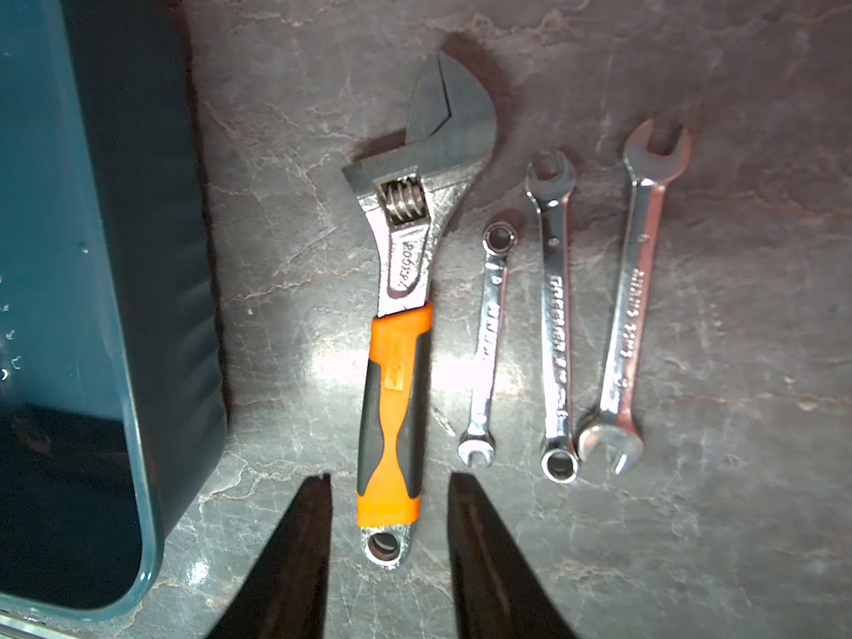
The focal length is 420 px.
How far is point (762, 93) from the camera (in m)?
0.13
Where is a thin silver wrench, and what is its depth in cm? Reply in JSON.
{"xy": [549, 192], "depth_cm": 14.9}
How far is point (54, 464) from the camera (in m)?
0.22
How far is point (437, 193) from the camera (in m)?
0.15
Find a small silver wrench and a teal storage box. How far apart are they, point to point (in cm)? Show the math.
Small silver wrench: pixel (611, 429), depth ~ 16.1 cm
Teal storage box: pixel (9, 372), depth ~ 22.4 cm
Offset across the image ~ 28.9 cm
Depth offset = 22.4 - 16.1 = 6.3 cm
Distance = sqrt(offset across the image**2 + depth offset**2) = sqrt(28.9**2 + 6.3**2) = 29.6 cm
